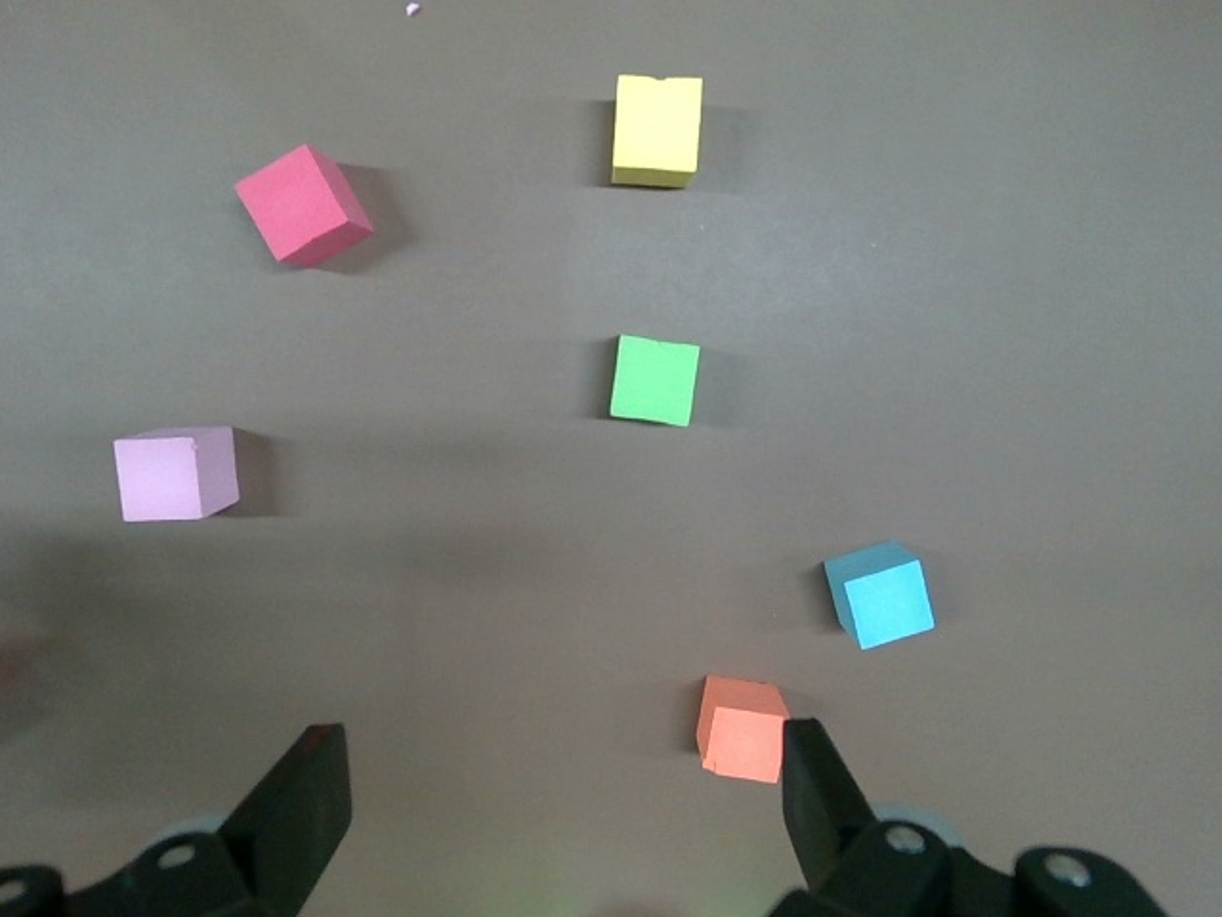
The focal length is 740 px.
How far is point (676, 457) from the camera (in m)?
0.61
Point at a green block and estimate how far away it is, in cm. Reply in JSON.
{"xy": [655, 371], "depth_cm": 54.5}
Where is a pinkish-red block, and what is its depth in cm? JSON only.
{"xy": [745, 715], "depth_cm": 59.1}
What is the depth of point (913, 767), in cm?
66.0
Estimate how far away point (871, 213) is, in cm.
57.7
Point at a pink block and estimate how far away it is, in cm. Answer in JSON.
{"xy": [298, 199], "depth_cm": 51.6}
